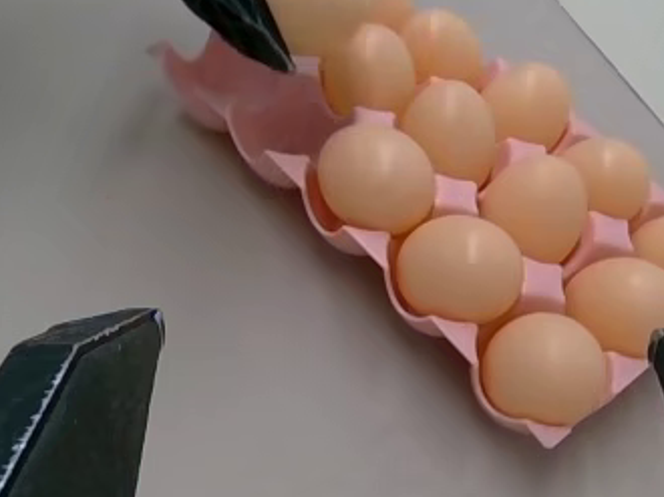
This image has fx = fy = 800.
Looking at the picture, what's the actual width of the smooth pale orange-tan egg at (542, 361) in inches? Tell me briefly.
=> The smooth pale orange-tan egg at (542, 361): about 1.6 inches.
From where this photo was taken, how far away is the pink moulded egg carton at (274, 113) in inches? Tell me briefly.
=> I'd estimate 13.0 inches.
